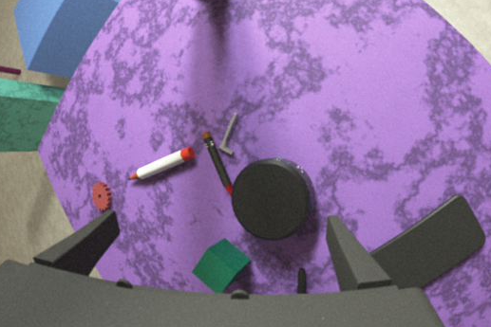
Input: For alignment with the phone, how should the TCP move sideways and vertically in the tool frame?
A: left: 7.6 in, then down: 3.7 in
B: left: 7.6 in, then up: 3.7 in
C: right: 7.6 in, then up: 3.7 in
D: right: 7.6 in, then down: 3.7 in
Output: D: right: 7.6 in, then down: 3.7 in
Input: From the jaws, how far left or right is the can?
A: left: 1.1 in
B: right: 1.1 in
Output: B: right: 1.1 in
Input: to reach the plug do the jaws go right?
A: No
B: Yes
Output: B: Yes
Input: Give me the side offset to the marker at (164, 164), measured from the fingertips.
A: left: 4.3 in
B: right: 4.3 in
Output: A: left: 4.3 in
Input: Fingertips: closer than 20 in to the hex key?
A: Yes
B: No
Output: A: Yes
